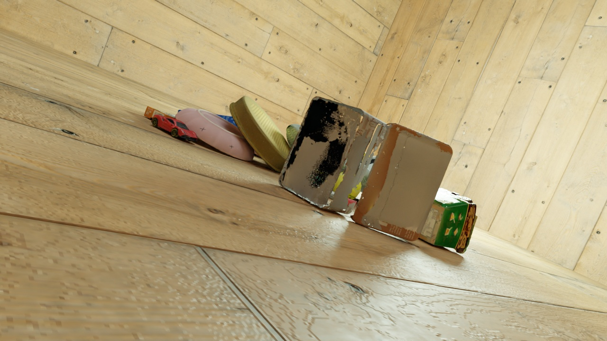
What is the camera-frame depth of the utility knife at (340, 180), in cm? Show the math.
Edge pixels: (334, 183), (361, 185)
Physical span across the view ≈ 7.0 cm
Span in the image = √((361 - 334)² + (185 - 183)²) = 27 px
Focal length ≈ 440 px
Depth = focal length · physical span / span in the image = 440 · 7.0 / 27 = 114.1 cm
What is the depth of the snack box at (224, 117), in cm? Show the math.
Edge pixels: (178, 109), (236, 124)
Physical span across the view ≈ 15.3 cm
Span in the image = √((236 - 178)² + (124 - 109)²) = 60 px
Depth = focal length · physical span / span in the image = 440 · 15.3 / 60 = 112.2 cm
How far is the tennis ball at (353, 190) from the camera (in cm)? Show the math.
Edge pixels: (336, 181), (360, 192)
Physical span across the view ≈ 5.9 cm
Span in the image = √((360 - 336)² + (192 - 181)²) = 26 px
Depth = focal length · physical span / span in the image = 440 · 5.9 / 26 = 99.8 cm
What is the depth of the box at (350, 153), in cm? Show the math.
Edge pixels: (295, 139), (435, 196)
Physical span across the view ≈ 25.8 cm
Span in the image = √((435 - 295)² + (196 - 139)²) = 151 px
Depth = focal length · physical span / span in the image = 440 · 25.8 / 151 = 75.2 cm
